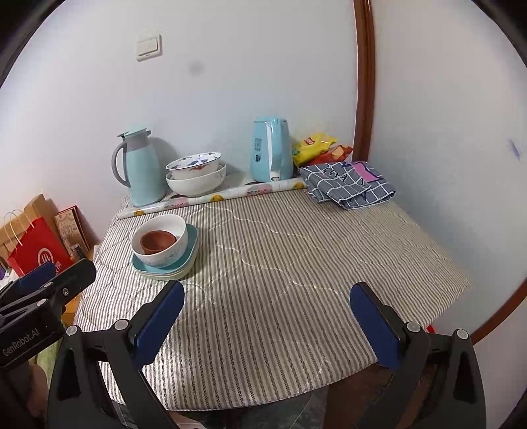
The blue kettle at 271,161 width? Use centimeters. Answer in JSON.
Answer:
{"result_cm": 12.1}
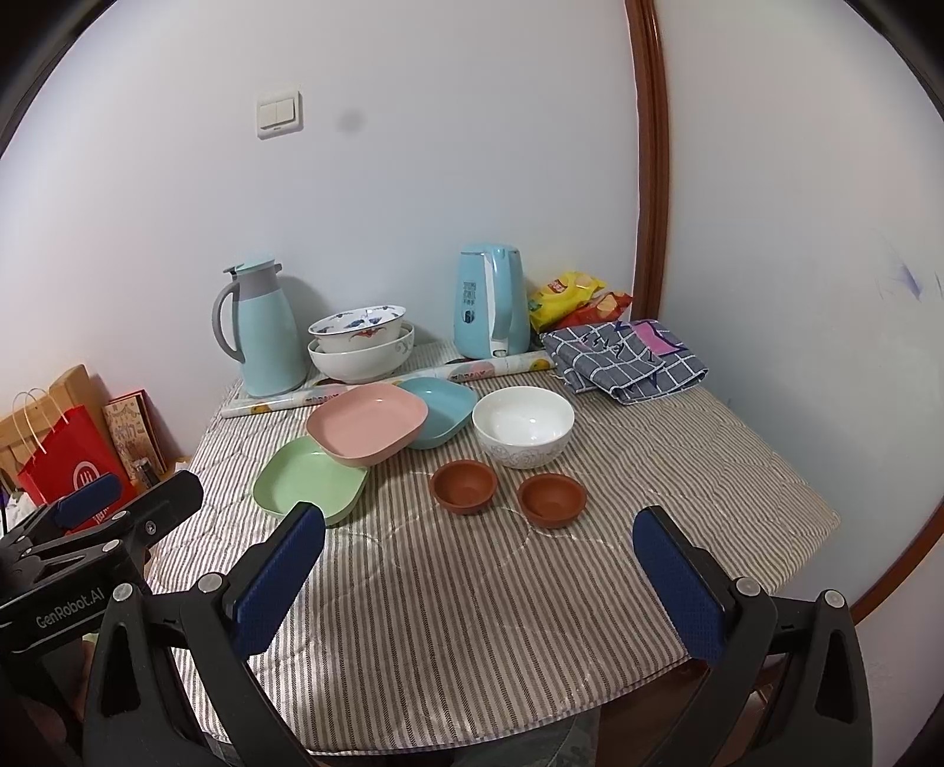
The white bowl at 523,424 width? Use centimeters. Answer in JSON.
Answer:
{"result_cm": 11.8}
